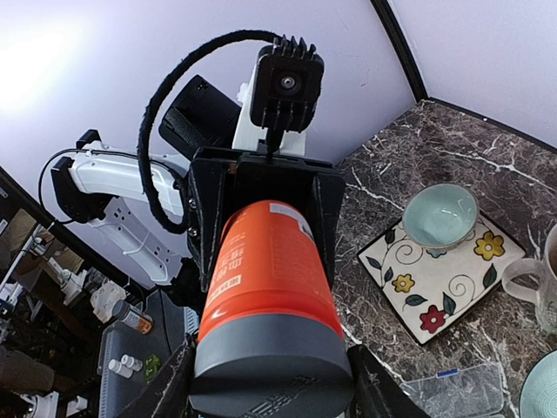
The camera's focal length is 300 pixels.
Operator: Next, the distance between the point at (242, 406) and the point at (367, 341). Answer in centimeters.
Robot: 38.5 centimeters
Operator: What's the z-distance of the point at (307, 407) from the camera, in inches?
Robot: 3.0 inches
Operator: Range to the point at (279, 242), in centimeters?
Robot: 11.5 centimeters
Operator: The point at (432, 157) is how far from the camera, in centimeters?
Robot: 55.7 centimeters
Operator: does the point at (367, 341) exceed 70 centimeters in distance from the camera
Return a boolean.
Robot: false
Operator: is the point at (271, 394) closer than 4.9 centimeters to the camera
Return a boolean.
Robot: false
